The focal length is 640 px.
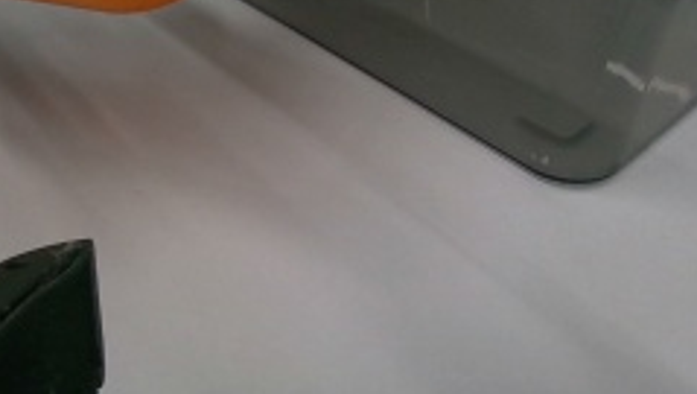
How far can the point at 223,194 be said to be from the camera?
0.22m

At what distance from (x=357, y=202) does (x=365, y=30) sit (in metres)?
0.10

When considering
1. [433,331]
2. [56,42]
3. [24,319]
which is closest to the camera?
[24,319]

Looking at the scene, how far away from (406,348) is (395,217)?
0.160 ft

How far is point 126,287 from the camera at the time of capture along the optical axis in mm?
193

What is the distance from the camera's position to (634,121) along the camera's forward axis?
0.639ft

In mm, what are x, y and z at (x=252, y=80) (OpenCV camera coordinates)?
(-40, -49, 266)

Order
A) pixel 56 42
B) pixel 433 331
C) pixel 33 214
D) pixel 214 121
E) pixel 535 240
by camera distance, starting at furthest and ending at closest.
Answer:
pixel 56 42 > pixel 214 121 > pixel 33 214 > pixel 535 240 > pixel 433 331

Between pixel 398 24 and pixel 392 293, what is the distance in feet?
0.48

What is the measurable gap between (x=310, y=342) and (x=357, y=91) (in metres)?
0.12

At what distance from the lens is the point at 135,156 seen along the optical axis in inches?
9.31

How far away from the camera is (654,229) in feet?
0.65

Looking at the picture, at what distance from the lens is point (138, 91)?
0.27m

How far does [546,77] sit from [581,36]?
0.245 feet

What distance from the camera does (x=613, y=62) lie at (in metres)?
0.18

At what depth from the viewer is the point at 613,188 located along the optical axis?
0.694ft

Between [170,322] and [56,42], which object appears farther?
[56,42]

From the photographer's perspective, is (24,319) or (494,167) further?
(494,167)

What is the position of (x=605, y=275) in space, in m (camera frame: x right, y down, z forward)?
(0.076, 0.023, 0.186)

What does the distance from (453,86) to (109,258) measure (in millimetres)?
143

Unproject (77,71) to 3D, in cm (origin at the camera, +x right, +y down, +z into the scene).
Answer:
(-11.9, -5.5, 27.8)

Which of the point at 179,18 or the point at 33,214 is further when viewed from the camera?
the point at 179,18

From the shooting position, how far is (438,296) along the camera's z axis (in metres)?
0.18
